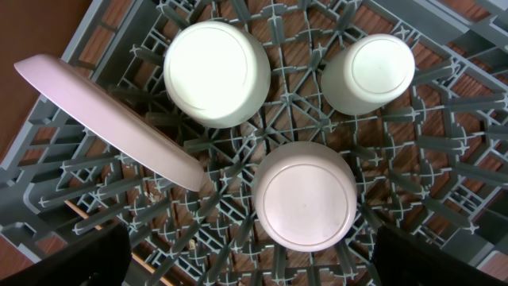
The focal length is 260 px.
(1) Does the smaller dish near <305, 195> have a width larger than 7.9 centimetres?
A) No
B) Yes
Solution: B)
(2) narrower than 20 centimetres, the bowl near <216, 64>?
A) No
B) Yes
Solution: B)
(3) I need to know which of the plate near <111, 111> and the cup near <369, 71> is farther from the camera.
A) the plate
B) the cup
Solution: B)
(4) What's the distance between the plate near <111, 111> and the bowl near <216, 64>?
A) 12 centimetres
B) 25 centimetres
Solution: A)
